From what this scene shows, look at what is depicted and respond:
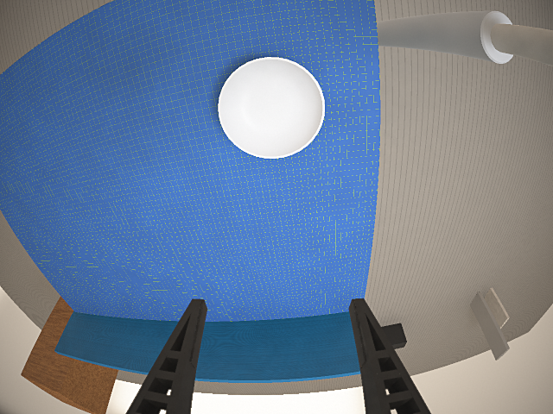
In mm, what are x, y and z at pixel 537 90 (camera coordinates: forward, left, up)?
(1058, -1730, 772)

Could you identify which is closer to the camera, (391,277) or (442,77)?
(442,77)

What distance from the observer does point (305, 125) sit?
0.37 meters

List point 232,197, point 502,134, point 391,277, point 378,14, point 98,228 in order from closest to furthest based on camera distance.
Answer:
point 232,197 < point 98,228 < point 378,14 < point 502,134 < point 391,277

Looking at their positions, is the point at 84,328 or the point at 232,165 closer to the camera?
the point at 232,165

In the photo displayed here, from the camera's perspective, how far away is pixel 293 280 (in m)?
0.57

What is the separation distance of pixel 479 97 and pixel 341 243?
1.41 metres

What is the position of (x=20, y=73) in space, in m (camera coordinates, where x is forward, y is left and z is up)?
(0.294, 0.482, 0.251)

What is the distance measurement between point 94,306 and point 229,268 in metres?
0.53

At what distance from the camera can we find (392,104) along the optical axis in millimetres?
1227

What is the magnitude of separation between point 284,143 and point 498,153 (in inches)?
69.87

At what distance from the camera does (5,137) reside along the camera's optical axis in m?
0.36

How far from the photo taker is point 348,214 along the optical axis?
47.1 centimetres

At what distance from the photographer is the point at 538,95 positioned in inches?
42.19

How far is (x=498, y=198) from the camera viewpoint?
5.044ft

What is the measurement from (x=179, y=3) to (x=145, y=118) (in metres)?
0.18

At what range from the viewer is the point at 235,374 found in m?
0.54

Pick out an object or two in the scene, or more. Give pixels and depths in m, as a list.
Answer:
- bowl (271, 108): 0.363 m
